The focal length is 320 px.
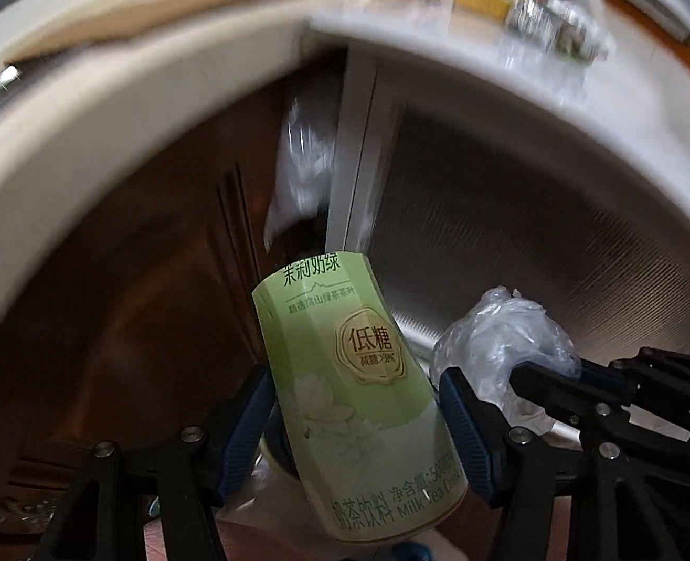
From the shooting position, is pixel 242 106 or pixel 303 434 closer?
pixel 303 434

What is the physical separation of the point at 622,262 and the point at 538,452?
0.193 meters

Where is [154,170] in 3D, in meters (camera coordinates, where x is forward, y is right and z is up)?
(0.139, -0.100, 0.057)

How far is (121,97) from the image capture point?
0.087m

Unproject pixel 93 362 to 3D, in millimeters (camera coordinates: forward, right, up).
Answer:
(152, -160, -51)

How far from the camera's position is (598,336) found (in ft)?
0.755

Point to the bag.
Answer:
(504, 332)

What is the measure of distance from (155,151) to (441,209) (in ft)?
0.641

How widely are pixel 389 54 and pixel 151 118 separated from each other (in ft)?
0.403

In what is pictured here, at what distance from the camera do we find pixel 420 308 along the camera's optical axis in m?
0.344

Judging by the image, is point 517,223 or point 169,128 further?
point 517,223

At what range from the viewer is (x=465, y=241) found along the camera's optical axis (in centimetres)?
24.3

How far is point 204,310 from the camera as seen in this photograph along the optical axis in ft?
0.841

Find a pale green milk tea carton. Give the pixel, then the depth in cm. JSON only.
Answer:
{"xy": [352, 390], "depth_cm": 9.7}

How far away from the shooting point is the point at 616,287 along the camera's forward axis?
18.6cm

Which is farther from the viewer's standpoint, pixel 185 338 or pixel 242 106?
pixel 185 338

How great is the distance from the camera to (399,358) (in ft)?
0.352

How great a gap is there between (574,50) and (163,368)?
56.6cm

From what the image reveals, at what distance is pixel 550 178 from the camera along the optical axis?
15.8 cm
